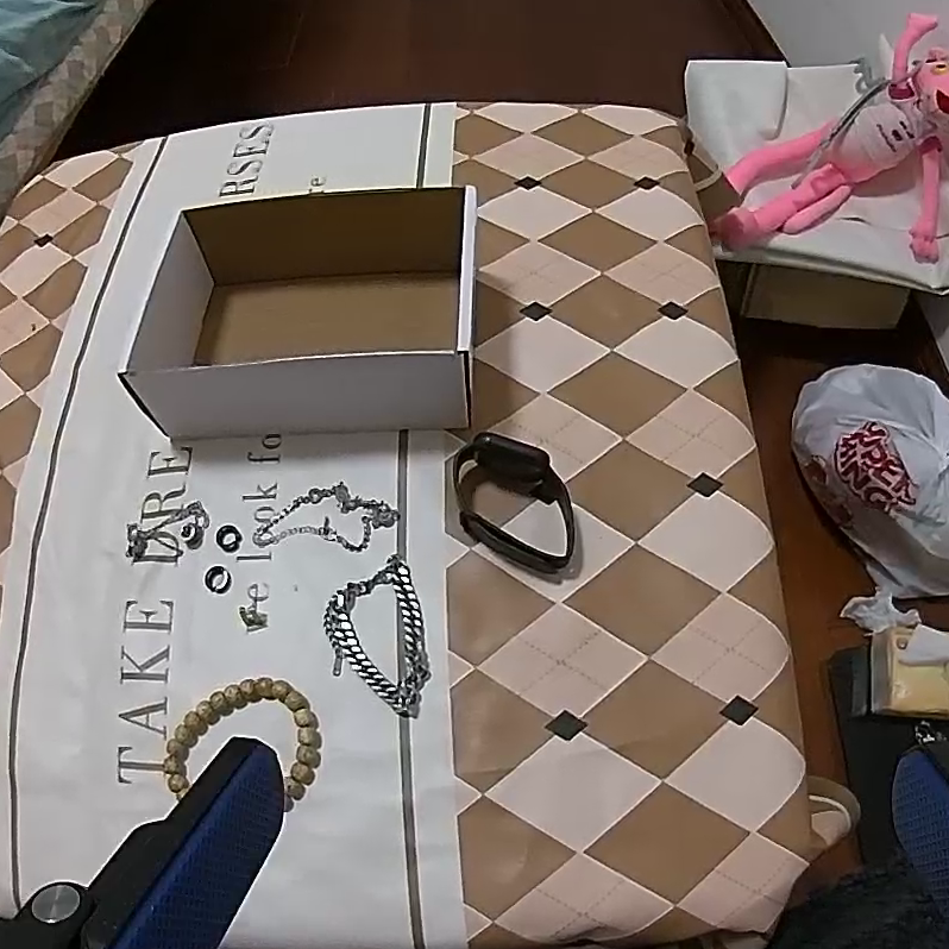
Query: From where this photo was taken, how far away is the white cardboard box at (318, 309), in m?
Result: 0.410 metres
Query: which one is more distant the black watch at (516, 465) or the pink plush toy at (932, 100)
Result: the pink plush toy
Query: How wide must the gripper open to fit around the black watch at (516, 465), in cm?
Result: 7.3 centimetres
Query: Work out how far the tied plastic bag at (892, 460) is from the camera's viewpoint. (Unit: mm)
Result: 716 millimetres
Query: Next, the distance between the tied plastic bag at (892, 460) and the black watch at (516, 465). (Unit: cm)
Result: 50.4 centimetres
